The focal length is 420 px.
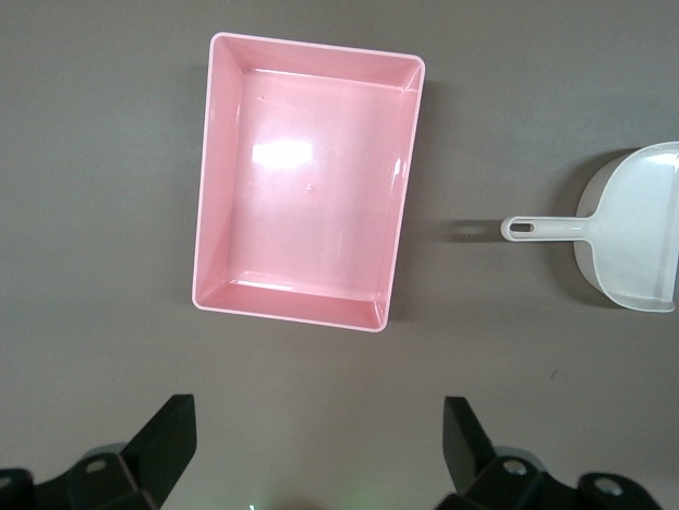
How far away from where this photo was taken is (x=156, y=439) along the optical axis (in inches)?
4.74

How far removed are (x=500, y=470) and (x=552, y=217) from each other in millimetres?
564

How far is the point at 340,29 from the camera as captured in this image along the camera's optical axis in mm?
565

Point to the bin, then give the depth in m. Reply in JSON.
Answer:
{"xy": [310, 203], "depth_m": 0.596}

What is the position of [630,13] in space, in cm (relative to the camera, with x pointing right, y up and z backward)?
(38.4, 31.8, -55.3)

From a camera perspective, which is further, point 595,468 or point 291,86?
point 595,468

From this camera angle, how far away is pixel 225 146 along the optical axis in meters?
0.549

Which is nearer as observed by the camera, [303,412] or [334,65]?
[334,65]

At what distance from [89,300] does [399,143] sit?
503 millimetres

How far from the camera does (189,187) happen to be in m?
0.597

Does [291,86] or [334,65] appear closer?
[334,65]

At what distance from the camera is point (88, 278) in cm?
61.9

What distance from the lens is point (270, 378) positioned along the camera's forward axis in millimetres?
633

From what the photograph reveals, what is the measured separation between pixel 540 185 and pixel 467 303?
0.194 m

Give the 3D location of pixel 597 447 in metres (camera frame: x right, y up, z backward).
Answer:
(0.399, -0.297, -0.635)

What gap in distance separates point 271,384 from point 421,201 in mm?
349

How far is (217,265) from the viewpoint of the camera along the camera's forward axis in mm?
573

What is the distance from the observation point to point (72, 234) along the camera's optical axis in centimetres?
61.1
